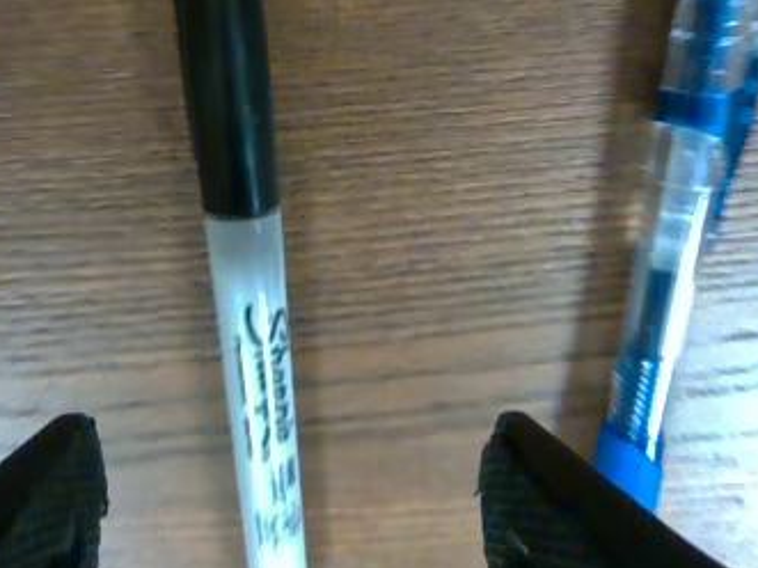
**Suppose a fan blew on the blue pen at x=720, y=42 from the side that faces away from the centre of the picture. Which way would it get pushed, left or right?**
Left

**To set a cup down right next to the blue pen at x=720, y=42, which side of the image should it go on, left or right?**
Right

